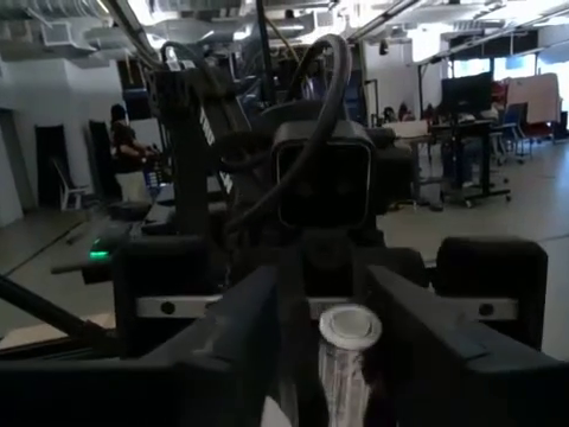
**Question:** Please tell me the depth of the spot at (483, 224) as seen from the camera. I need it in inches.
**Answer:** about 145.6 inches

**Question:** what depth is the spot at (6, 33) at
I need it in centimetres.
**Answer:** about 480.4 centimetres

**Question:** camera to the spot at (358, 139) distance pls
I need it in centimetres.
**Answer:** about 17.9 centimetres

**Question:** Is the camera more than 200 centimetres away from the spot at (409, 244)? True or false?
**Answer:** true

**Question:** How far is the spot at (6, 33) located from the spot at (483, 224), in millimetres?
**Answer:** about 6024 millimetres

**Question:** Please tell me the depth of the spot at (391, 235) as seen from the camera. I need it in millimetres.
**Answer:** about 3729 millimetres

